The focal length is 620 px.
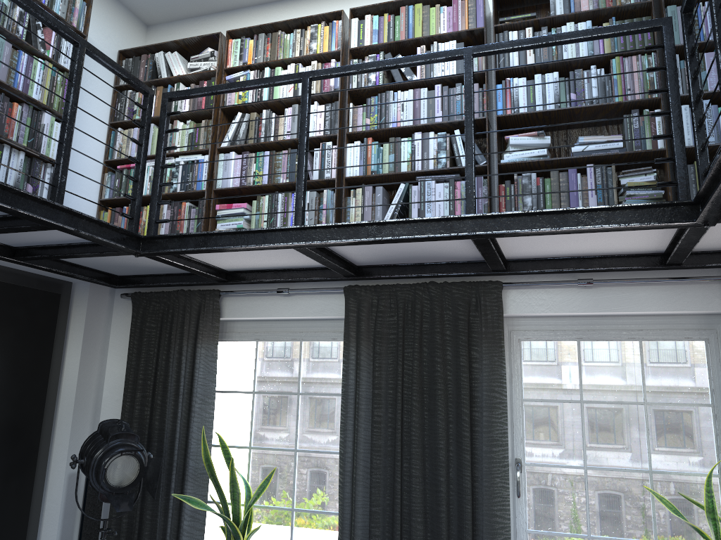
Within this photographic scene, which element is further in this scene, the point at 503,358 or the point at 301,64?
the point at 301,64

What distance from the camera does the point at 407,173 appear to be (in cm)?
361

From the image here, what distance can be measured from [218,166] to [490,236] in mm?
2061

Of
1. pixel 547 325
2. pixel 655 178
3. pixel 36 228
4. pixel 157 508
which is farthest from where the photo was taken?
pixel 157 508

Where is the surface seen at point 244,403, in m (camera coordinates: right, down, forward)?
(-0.75, 1.04, 4.06)

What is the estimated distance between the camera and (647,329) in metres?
3.38

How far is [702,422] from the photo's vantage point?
321 cm

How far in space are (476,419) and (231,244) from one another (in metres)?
1.61

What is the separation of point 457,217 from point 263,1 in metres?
2.71

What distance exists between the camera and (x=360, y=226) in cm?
291

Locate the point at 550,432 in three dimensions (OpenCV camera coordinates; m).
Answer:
(1.05, 1.03, 3.43)

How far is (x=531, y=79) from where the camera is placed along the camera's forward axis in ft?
12.0

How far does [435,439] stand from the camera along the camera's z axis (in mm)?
3358

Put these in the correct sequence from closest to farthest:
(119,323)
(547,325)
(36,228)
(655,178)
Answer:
(36,228) → (655,178) → (547,325) → (119,323)

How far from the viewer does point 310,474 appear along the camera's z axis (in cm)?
381

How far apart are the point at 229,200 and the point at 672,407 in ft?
9.57

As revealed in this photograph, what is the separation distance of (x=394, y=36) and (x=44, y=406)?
126 inches

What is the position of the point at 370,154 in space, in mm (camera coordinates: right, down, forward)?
(61, -544, 3739)

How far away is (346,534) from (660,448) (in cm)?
174

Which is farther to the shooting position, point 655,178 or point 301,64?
point 301,64

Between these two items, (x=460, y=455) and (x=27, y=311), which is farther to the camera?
(x=27, y=311)

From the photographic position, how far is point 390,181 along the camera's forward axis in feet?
12.3

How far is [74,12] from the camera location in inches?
150
